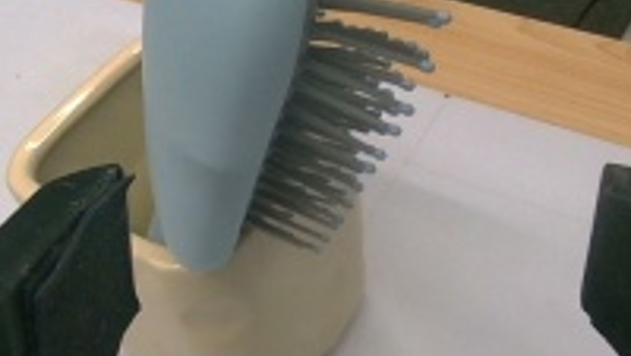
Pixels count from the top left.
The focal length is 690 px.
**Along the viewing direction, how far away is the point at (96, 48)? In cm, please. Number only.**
40

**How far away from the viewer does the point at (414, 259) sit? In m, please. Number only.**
0.28

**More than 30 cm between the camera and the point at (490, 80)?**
yes

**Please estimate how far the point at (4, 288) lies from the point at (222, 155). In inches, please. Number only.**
2

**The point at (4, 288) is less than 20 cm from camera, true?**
yes

